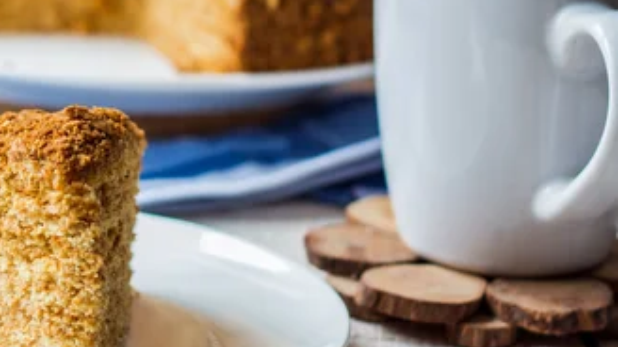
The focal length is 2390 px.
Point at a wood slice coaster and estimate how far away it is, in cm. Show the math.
Position in the image: (422, 293)
Edges: (362, 289), (483, 297)
Span in pixels = √((483 - 362)² + (297 - 289)²) = 121 px
Real span ≈ 3.6 cm
Depth = focal length · real span / span in pixels = 2390 · 3.6 / 121 = 71.1 cm
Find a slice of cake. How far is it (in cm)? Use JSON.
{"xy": [29, 240], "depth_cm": 65.7}
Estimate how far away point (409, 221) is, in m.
0.734
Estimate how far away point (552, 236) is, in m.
0.716
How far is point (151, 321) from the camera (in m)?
0.686
